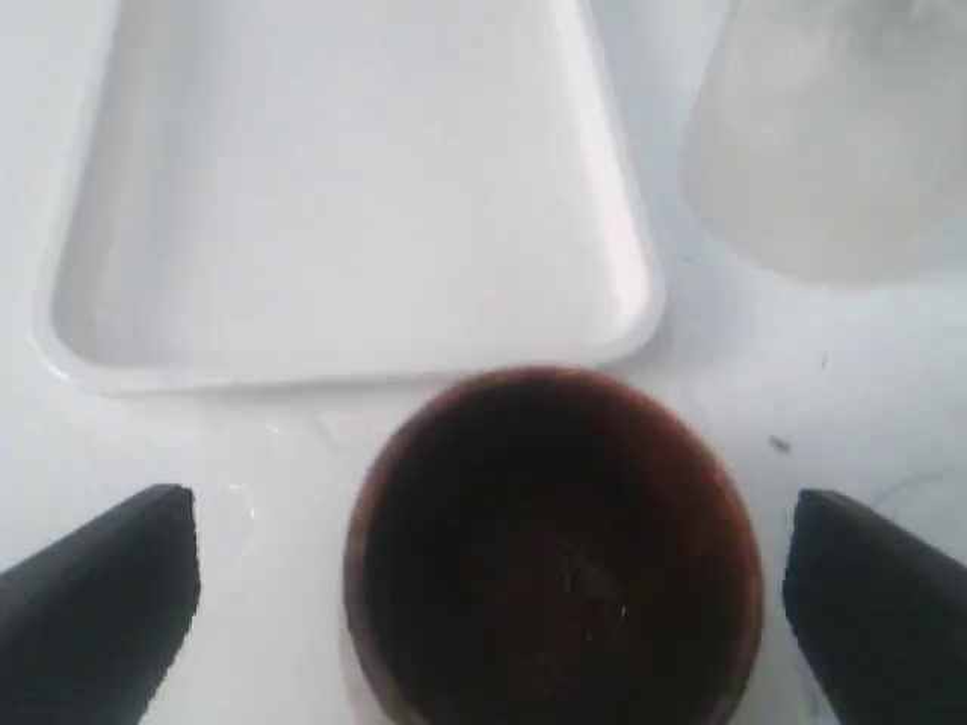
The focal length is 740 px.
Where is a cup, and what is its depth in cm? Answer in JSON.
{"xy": [552, 555], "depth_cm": 17.8}
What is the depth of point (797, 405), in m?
0.228
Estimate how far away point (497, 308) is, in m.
0.235
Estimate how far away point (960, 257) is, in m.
0.263
